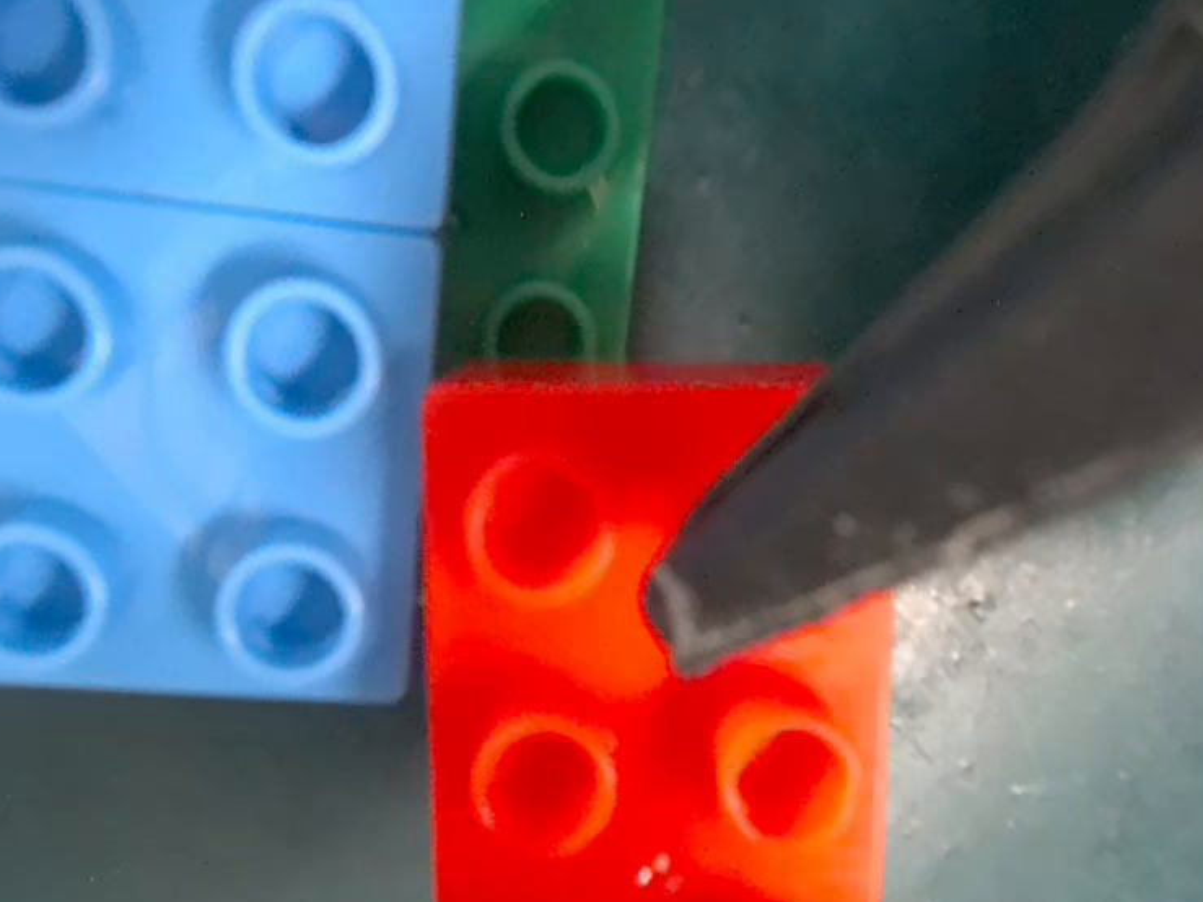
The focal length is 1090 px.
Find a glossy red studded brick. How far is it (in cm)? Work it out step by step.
Position in the image: (661, 816)
Endpoints: (435, 841), (881, 834)
Apparent span = √((881 − 435)² + (841 − 834)²) = 446 px
Real span ≈ 3.4 cm
Depth = focal length × real span ÷ apparent span = 1090 × 3.4 ÷ 446 = 8.3 cm
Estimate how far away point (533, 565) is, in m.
0.079
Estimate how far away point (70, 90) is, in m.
0.072
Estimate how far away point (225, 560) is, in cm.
8.1
